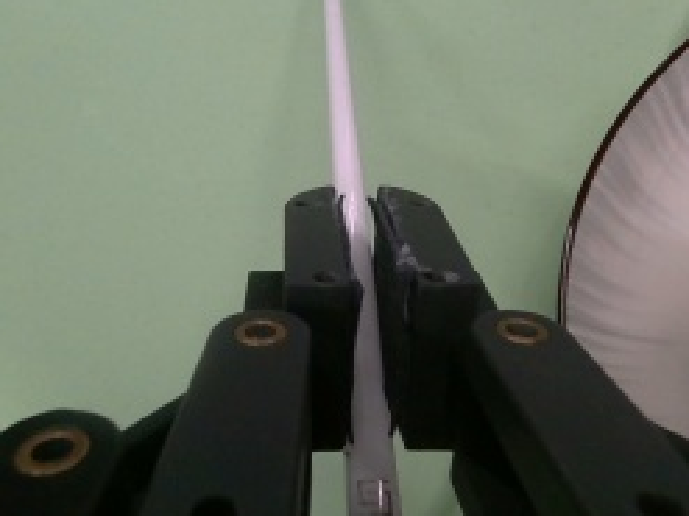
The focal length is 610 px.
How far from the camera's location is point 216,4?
0.739 ft

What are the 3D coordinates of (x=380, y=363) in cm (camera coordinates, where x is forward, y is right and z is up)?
(9.5, 0.6, -1.7)

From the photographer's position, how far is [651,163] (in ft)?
0.475

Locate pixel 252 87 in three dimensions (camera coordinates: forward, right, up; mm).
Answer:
(207, -32, 58)

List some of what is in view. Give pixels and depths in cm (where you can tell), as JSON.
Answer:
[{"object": "chopstick", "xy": [333, 65]}, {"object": "green tray", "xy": [82, 138], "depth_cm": 22.3}]

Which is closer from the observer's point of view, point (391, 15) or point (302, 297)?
point (302, 297)

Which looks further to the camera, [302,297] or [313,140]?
[313,140]

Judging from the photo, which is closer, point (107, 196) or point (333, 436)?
point (333, 436)

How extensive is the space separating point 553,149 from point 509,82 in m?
0.026

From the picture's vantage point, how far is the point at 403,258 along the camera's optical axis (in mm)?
87

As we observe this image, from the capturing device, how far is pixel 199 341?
183 mm

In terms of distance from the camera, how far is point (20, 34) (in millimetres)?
253

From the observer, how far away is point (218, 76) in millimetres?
213

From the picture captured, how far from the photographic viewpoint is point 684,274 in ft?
0.460

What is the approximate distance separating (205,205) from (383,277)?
0.116 metres

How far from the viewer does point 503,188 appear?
0.170m

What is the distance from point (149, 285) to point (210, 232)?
2.7cm

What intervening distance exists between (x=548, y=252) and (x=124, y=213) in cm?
13.8
